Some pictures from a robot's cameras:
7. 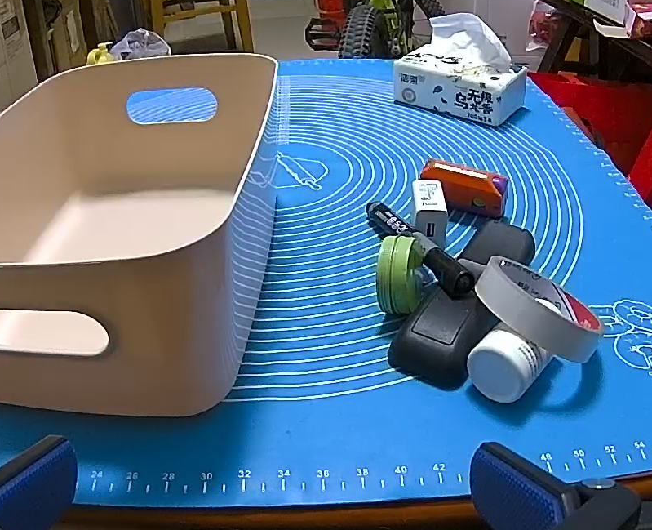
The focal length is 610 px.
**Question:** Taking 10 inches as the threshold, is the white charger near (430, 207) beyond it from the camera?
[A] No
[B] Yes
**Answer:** B

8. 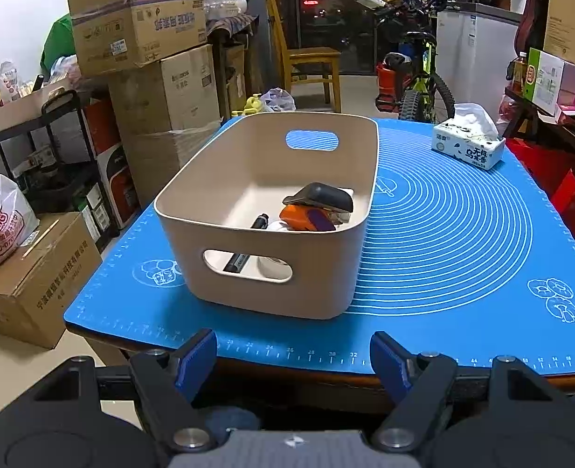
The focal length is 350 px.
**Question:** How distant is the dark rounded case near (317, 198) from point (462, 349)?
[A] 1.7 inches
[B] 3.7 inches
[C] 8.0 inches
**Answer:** C

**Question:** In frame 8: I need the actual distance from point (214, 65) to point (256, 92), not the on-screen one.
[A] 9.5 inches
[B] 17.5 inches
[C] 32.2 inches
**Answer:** C

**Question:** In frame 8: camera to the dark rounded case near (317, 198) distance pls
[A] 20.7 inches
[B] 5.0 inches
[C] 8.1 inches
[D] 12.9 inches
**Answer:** D

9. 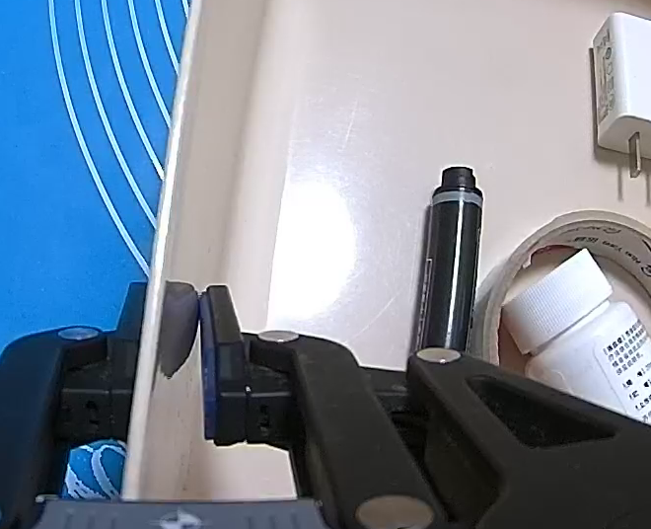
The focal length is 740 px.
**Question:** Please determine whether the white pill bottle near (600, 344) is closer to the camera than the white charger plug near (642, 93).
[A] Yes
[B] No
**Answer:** A

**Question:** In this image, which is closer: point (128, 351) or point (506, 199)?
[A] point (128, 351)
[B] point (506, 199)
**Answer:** A

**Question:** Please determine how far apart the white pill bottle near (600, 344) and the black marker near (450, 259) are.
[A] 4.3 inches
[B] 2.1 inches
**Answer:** B

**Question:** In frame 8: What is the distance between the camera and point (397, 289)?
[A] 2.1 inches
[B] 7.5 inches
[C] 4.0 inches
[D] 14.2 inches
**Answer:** D

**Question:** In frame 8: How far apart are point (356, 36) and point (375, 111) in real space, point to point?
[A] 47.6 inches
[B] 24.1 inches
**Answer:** A

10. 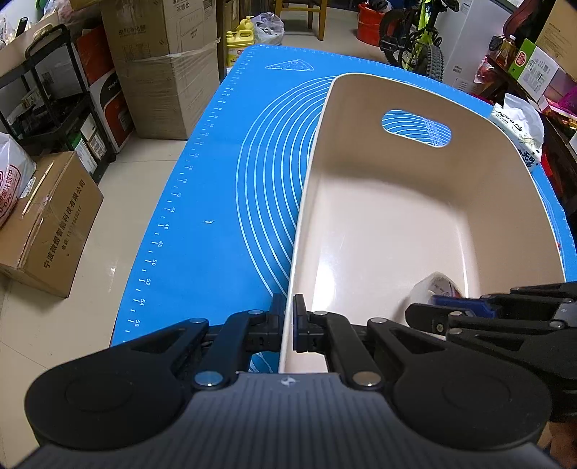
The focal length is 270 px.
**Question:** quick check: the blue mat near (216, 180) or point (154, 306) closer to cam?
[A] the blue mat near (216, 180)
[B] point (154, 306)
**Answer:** B

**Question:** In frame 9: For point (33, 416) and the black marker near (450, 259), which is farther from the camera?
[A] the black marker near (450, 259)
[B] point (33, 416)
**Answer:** A

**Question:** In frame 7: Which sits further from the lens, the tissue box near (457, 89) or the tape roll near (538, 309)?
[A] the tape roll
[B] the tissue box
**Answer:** B

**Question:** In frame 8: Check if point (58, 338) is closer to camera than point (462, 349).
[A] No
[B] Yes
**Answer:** A

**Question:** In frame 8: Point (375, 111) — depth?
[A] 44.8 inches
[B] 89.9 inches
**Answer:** B

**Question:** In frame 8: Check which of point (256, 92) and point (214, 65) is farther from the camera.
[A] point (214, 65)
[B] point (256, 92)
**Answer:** B

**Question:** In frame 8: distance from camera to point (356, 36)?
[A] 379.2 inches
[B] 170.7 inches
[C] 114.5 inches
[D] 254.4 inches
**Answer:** C

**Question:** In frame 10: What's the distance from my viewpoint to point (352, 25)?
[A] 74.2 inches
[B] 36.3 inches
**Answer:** A

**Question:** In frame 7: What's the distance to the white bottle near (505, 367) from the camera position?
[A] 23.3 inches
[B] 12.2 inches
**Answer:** B

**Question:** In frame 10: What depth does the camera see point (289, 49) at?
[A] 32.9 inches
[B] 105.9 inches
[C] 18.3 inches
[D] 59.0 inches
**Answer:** C

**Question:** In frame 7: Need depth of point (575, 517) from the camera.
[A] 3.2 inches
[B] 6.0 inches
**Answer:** A

